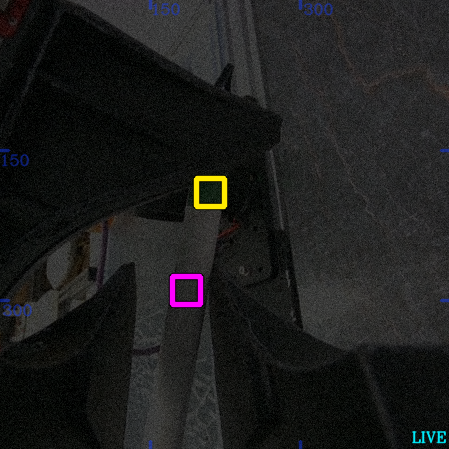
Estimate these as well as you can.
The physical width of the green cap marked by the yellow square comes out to 1.2 centimeters.
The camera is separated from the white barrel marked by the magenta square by 12.9 centimeters.
